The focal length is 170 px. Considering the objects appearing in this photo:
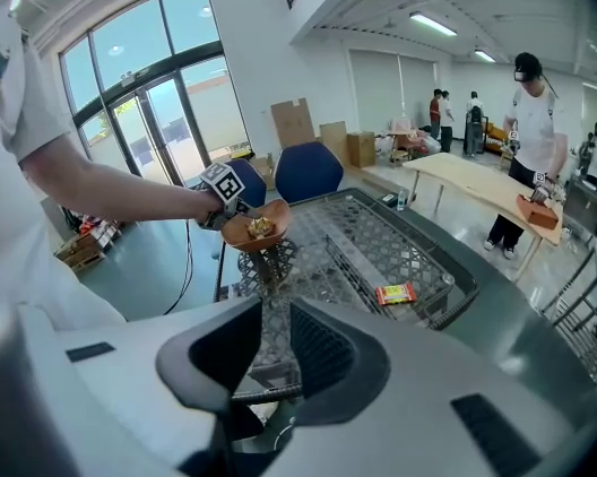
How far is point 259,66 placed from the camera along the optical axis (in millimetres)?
2092

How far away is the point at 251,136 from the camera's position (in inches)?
110.10

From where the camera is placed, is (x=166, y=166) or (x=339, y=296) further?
(x=166, y=166)

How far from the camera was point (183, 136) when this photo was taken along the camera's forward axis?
2.548m

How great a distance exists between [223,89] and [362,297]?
383.7 cm

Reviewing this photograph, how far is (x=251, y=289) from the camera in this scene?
44.2cm

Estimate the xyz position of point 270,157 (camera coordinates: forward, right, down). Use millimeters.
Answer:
(2980, -509, -1530)

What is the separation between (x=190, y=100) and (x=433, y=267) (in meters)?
4.003

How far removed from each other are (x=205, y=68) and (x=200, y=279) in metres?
3.675

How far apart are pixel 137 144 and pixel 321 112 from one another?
12.565ft

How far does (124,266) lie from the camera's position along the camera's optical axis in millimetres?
1695

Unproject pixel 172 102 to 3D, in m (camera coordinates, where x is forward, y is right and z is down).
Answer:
(2.111, -2.353, -2.552)

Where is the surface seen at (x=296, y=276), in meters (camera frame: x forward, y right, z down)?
(0.458, -0.004, 0.102)

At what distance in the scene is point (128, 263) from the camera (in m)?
1.725

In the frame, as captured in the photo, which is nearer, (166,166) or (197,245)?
(197,245)

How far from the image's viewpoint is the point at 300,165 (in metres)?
1.008

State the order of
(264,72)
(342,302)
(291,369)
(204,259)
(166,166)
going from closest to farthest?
(291,369), (342,302), (204,259), (264,72), (166,166)

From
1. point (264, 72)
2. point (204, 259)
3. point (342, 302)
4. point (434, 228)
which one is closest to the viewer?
point (342, 302)

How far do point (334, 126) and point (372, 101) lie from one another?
1.284 metres

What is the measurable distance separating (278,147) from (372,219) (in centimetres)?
306.4

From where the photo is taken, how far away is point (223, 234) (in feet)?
1.667

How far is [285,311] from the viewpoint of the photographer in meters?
0.382

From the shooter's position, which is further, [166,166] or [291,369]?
[166,166]
